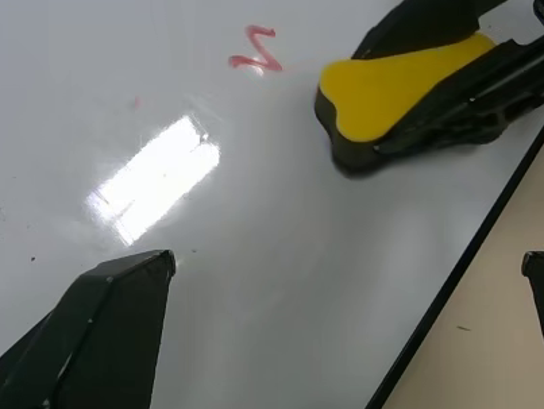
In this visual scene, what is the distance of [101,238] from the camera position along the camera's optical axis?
14.4 centimetres

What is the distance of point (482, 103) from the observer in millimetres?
144

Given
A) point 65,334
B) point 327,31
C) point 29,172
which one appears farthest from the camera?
point 327,31

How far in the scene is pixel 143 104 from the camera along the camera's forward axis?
0.162m

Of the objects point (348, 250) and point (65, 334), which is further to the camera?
point (348, 250)

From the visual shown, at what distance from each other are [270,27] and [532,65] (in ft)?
0.291

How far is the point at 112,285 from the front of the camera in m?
0.077

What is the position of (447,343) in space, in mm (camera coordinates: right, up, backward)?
(56, -44, -164)

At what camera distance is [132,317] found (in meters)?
0.082

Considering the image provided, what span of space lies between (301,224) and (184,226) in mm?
37

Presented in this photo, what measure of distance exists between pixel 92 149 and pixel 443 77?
101 mm

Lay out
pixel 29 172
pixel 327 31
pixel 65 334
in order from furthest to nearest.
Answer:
pixel 327 31
pixel 29 172
pixel 65 334

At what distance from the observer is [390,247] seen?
0.176 meters

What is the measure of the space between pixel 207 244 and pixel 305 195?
0.037 metres

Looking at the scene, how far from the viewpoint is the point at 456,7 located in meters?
0.168

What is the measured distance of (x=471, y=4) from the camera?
169 millimetres

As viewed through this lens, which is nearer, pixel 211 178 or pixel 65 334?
pixel 65 334

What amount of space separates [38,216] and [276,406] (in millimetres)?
81

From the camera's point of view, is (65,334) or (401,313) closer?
(65,334)

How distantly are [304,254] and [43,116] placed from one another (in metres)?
0.084

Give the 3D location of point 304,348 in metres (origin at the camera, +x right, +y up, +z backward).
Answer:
(0.010, -0.043, -0.156)

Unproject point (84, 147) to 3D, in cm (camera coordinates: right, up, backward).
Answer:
(-5.1, 1.5, -15.0)

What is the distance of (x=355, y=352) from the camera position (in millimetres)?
160
